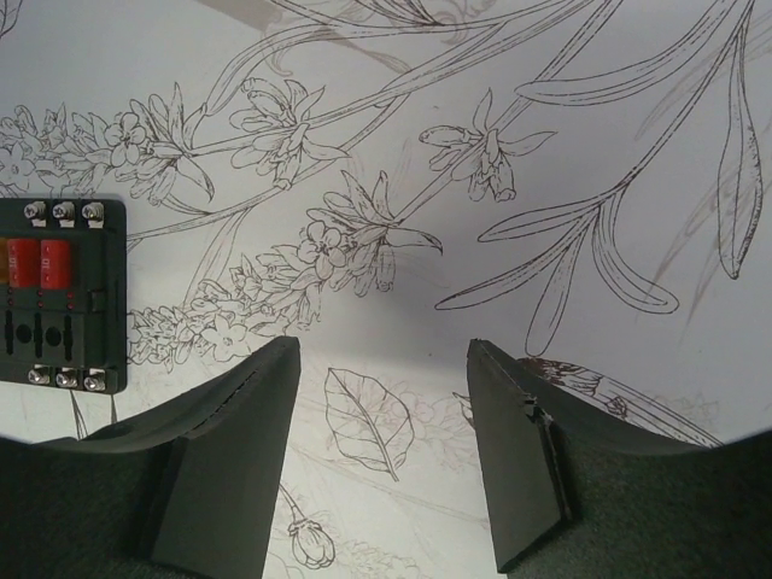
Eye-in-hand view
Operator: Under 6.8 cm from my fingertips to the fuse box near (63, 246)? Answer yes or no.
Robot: no
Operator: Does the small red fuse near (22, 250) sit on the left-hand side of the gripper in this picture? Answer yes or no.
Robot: yes
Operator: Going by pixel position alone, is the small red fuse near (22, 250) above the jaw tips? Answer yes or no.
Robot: yes
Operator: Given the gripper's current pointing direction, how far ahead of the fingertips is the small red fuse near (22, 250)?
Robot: 4.9 cm
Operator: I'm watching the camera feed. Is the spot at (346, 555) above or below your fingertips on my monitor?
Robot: below
